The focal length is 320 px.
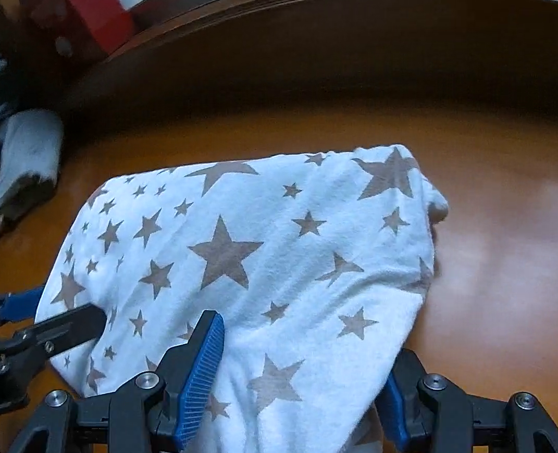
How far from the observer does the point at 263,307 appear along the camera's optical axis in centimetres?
12.0

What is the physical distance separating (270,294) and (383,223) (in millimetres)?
51

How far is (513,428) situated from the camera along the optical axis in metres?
0.052

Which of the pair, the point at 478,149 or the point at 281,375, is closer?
the point at 281,375

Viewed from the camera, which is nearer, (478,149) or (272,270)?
(272,270)

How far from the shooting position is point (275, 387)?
9.7cm

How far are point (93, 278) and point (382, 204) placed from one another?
0.159 meters

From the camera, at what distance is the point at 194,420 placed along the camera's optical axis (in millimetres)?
77

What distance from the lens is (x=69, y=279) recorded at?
0.166 metres

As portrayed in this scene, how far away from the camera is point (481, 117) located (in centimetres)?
20.4

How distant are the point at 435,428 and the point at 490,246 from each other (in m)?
0.126

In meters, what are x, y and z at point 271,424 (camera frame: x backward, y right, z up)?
(-0.089, -0.003, -0.064)

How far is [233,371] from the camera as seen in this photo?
0.355 feet

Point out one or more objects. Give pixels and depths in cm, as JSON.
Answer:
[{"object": "red box", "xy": [85, 1], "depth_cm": 31.6}]

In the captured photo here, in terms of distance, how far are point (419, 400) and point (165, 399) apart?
7.1cm

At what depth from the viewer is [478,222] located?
0.161 metres

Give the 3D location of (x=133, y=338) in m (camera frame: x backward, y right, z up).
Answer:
(-0.134, -0.069, -0.053)

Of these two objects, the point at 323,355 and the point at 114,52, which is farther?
the point at 114,52
